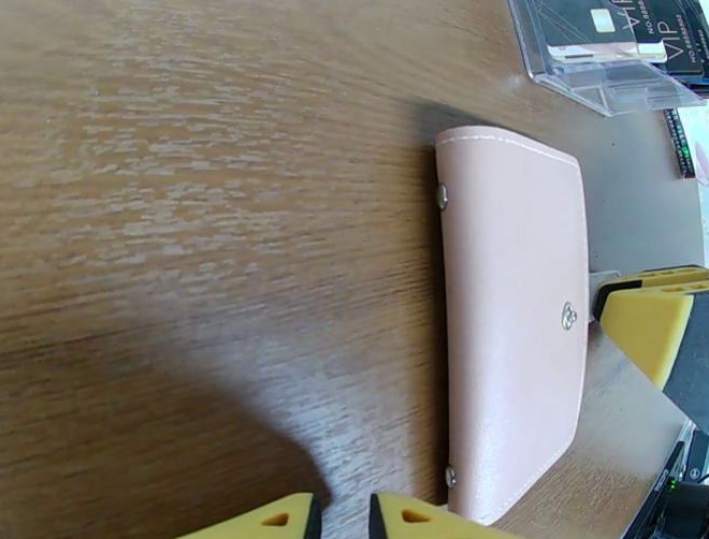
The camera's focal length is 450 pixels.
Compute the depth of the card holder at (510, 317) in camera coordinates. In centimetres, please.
10.9 centimetres

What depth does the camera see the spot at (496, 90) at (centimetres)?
13.5 centimetres

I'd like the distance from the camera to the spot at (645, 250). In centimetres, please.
23.6 centimetres

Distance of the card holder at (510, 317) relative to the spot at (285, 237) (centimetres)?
5.9 centimetres

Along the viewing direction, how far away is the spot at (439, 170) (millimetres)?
108 millimetres

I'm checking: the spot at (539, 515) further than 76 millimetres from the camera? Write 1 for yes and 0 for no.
1

